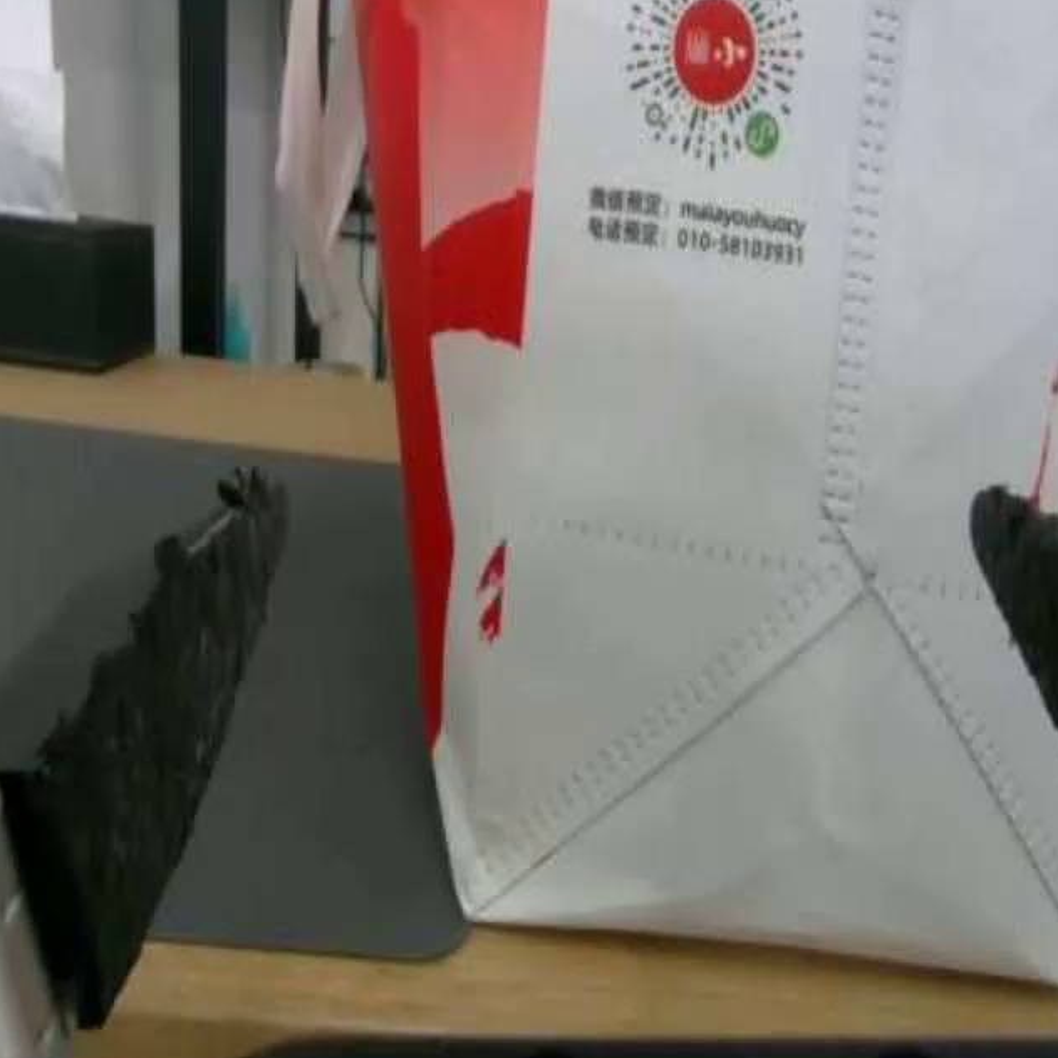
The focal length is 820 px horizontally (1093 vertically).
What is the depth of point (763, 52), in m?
0.208
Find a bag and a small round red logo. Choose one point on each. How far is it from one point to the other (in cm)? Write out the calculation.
Bag: pixel (805, 223), depth ~ 21.0 cm
Small round red logo: pixel (716, 42), depth ~ 20.9 cm
Offset in the image plane ~ 4.2 cm
Depth offset = 21.0 - 20.9 = 0.1 cm
Straight-line distance = sqrt(offset in the image plane**2 + depth offset**2) = sqrt(4.2**2 + 0.1**2) = 4.2 cm
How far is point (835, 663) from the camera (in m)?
0.220
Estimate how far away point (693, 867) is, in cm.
23.0
